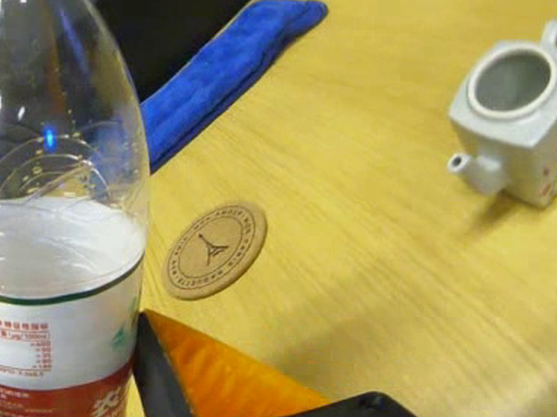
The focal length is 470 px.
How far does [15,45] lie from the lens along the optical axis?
8.0 cm

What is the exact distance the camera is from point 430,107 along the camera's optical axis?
12.98 inches

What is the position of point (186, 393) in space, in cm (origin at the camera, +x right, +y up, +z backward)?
(-1.7, -5.2, -10.7)

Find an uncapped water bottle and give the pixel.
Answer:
(35,207)

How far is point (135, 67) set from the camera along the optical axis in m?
0.60

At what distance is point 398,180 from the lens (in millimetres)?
307

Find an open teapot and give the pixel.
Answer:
(518, 120)

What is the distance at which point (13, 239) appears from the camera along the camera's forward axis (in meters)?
0.09

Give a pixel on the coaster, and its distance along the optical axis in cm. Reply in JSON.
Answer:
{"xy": [215, 251], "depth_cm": 35.6}

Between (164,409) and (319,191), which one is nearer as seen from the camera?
(164,409)

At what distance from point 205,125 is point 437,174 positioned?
310mm

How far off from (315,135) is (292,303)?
174 millimetres

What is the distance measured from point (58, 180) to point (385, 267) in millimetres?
213

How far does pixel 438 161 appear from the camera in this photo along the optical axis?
0.29 metres

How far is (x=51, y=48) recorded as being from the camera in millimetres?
84

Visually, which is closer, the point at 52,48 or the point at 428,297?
the point at 52,48

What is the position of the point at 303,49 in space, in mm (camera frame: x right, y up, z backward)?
(40, 197, -509)

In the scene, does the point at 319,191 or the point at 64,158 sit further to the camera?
the point at 319,191

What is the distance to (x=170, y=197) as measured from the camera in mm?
455

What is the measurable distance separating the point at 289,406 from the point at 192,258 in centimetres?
26.8
